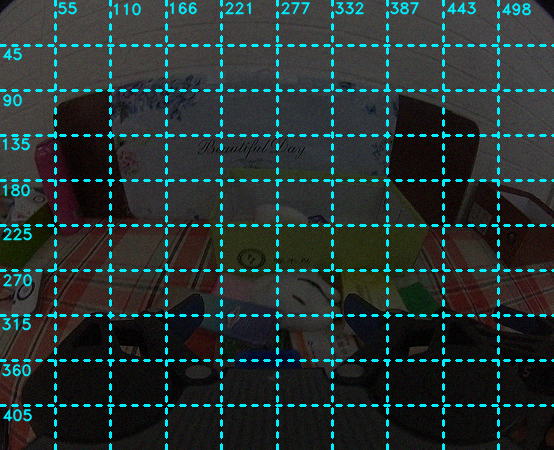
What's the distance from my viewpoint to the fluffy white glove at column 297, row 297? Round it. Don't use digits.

ten inches

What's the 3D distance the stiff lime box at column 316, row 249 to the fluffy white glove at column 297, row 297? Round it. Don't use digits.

three inches

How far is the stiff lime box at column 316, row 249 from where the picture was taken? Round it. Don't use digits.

twelve inches

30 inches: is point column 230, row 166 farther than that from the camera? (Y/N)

N

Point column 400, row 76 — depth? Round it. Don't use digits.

thirteen inches

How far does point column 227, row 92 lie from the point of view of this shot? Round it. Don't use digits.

thirteen inches

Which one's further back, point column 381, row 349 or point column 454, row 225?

point column 454, row 225

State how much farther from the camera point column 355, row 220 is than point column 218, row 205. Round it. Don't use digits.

five inches

